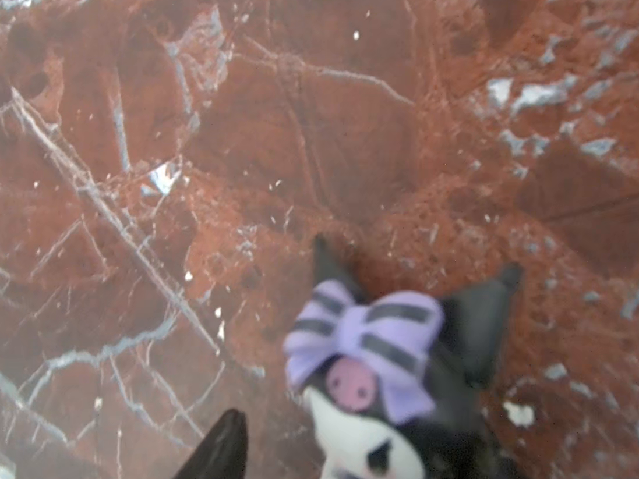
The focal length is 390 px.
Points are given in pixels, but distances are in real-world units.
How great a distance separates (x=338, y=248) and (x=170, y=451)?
8.5 cm

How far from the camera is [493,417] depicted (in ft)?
0.32

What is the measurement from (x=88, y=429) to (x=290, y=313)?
0.301ft

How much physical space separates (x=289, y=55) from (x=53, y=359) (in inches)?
5.43

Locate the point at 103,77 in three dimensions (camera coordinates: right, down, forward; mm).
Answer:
(-80, -58, 149)

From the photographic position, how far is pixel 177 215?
0.14 metres

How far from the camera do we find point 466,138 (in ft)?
0.32

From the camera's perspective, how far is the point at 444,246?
0.10 metres

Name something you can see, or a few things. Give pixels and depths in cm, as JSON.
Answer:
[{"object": "purple figurine", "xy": [381, 433], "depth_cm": 7.2}, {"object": "purple toy", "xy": [395, 397], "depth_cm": 7.1}]

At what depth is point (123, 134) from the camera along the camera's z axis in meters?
0.14

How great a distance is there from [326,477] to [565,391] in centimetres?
5.7

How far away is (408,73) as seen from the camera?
0.336 ft

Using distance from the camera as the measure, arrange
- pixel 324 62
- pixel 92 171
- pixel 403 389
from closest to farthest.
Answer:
pixel 403 389, pixel 324 62, pixel 92 171

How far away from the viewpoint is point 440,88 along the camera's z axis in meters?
0.10

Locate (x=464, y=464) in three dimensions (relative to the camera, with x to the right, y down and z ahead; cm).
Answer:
(3.0, 4.3, 8.3)

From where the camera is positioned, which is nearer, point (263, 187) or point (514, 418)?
point (514, 418)

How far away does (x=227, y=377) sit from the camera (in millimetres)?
128

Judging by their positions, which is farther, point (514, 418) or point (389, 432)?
point (514, 418)
